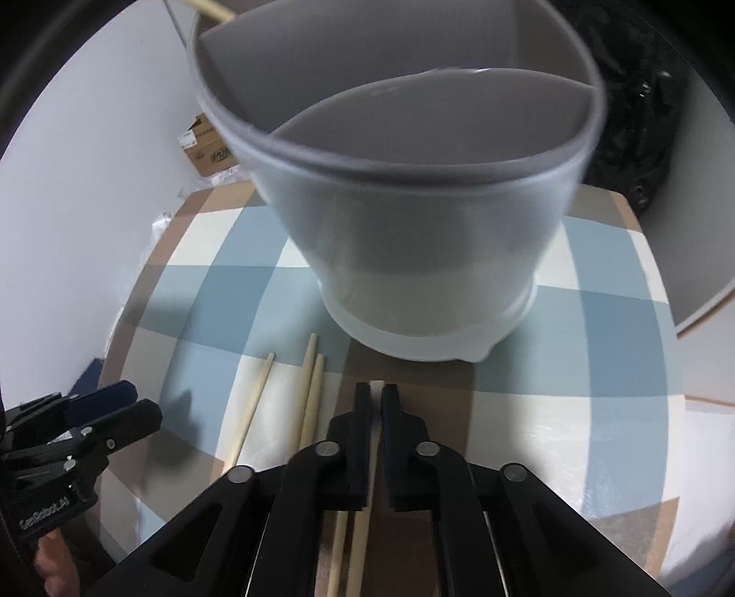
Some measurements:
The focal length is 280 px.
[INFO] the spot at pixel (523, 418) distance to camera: 101 mm
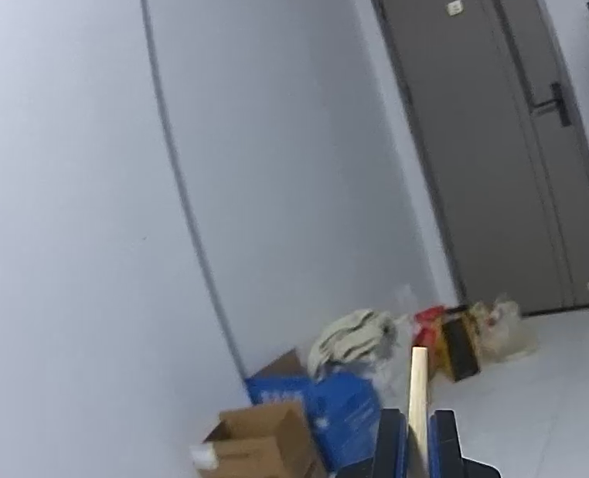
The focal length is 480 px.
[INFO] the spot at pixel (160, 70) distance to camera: 1334 mm
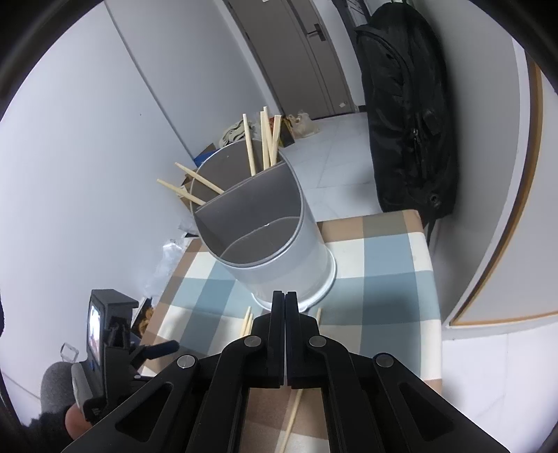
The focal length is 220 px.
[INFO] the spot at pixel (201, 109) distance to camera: 1284 mm
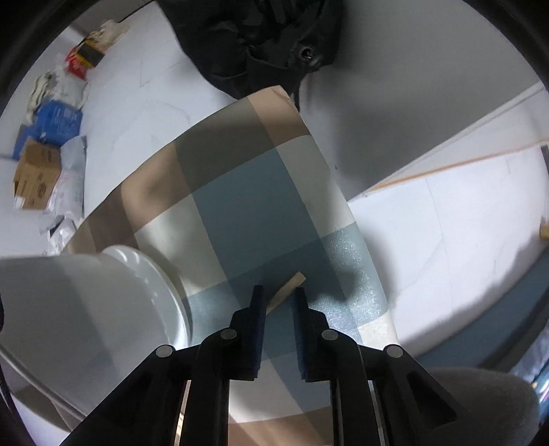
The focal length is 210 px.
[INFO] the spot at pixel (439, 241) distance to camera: 536 mm
